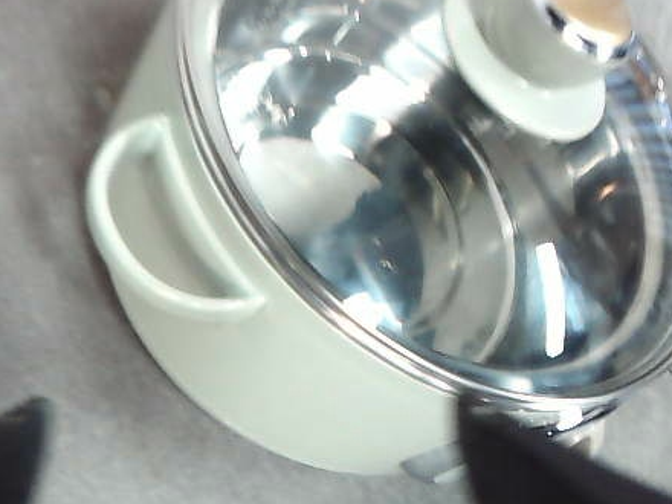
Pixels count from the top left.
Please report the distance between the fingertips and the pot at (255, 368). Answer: 11 cm
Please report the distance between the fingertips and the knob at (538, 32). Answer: 16 cm
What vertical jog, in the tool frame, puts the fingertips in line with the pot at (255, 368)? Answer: down: 4 cm
